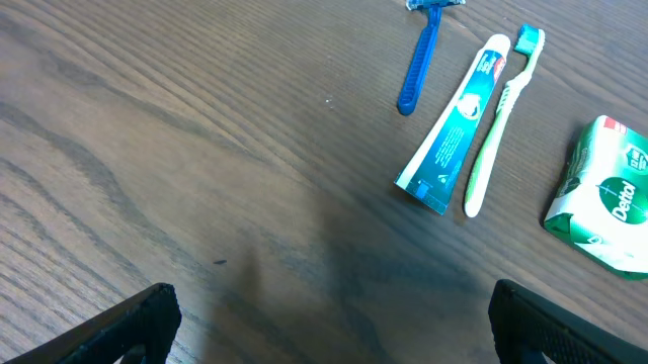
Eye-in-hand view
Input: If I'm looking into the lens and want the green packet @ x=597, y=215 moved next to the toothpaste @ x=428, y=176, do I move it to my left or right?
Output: Right
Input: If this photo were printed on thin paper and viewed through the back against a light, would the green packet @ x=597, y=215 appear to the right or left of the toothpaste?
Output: Left
